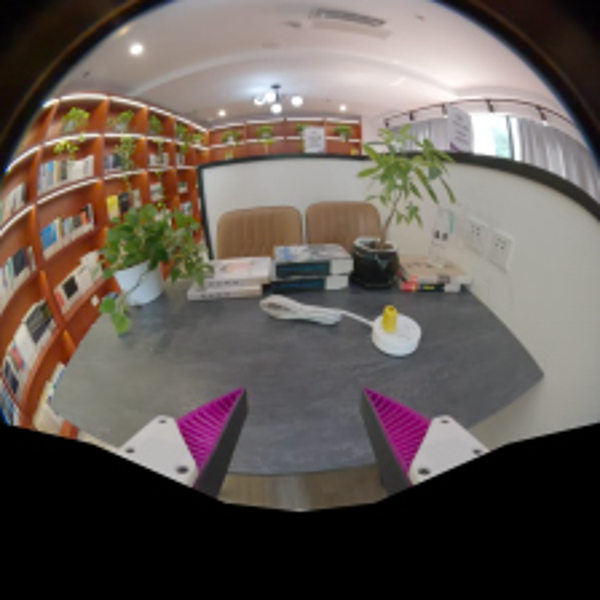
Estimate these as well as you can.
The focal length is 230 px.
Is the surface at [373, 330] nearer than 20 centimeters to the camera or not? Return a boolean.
false
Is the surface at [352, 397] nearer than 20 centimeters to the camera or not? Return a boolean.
false
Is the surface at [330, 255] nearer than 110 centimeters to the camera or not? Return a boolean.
true
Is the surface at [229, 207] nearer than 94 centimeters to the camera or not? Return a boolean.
false
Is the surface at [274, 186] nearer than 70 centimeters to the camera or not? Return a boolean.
false
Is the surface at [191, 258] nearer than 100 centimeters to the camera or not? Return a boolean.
true
